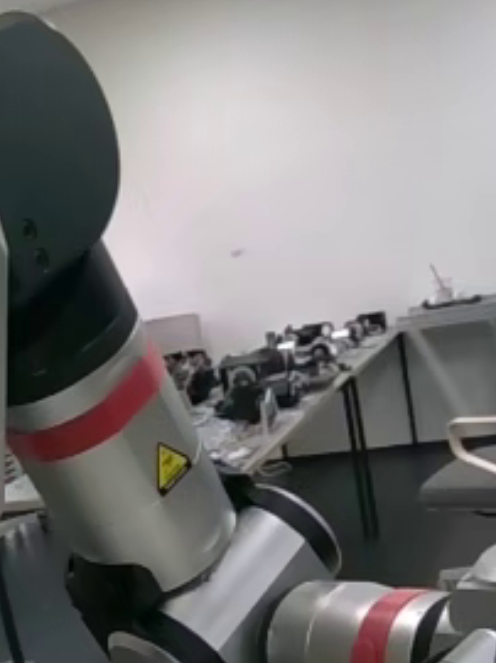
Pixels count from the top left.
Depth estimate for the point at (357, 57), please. That's 490.5 centimetres.
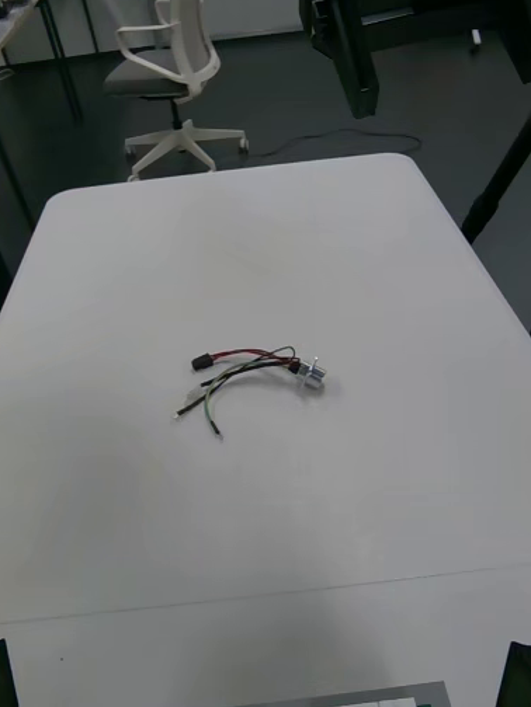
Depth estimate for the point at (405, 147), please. That's 297.2 centimetres.
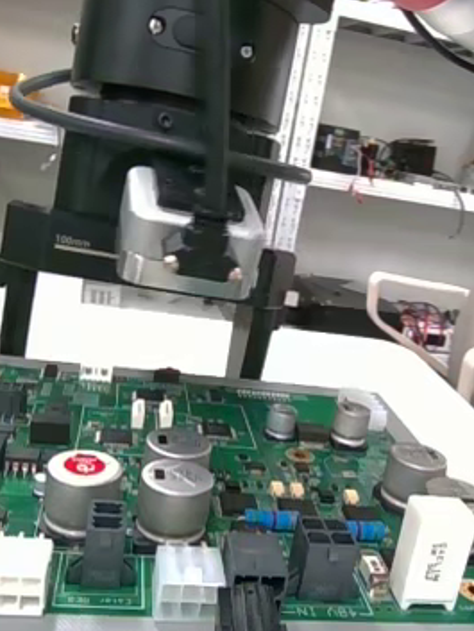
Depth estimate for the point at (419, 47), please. That's 282.5 centimetres.
